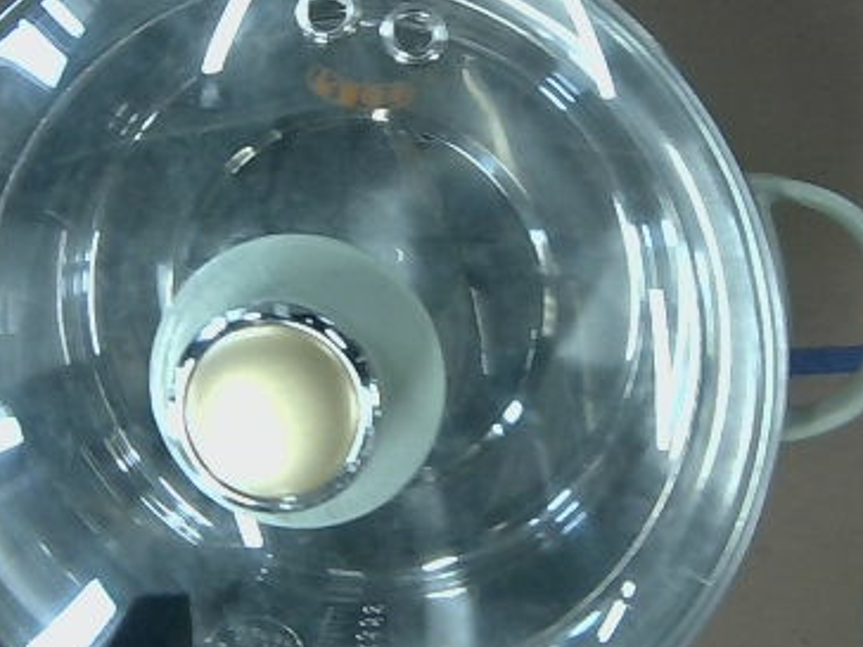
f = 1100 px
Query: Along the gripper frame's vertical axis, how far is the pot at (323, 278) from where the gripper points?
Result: It's 3.5 centimeters up in the gripper's frame.
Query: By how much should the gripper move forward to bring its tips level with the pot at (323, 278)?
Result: Close to 9.0 centimeters.
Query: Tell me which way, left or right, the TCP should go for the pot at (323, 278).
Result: Left, as far as I can tell.
